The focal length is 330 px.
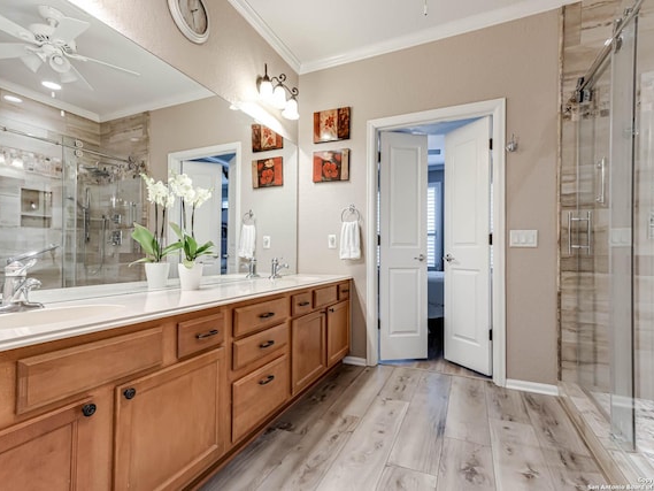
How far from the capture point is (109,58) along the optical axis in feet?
5.02

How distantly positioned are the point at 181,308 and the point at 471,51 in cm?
276

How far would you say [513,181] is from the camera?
2.47 meters

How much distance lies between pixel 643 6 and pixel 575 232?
1.31m

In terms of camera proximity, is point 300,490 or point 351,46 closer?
point 300,490

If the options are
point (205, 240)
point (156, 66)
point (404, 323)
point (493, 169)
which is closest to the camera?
point (156, 66)

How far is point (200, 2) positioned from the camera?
2.02m

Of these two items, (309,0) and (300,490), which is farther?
(309,0)

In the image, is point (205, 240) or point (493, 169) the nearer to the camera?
point (205, 240)

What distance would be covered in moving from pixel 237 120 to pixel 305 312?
145 cm

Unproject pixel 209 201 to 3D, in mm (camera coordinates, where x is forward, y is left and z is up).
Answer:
(2131, 757, 281)

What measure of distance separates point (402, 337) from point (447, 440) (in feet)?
4.14

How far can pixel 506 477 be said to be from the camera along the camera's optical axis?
1.49 meters

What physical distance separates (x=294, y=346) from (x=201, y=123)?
1.50 m

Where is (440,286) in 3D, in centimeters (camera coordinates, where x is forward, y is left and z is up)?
(384, -129, -47)

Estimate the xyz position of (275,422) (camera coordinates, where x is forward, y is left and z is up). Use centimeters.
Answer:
(191, 30, -102)

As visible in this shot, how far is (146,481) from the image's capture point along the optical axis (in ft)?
3.53

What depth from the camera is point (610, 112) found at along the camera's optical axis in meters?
2.00

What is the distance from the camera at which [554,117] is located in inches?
93.6

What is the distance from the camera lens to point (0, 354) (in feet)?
2.43

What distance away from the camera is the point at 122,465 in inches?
39.2

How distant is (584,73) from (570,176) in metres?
0.70

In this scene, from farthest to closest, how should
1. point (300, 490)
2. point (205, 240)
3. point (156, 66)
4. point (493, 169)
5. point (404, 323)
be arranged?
point (404, 323), point (493, 169), point (205, 240), point (156, 66), point (300, 490)
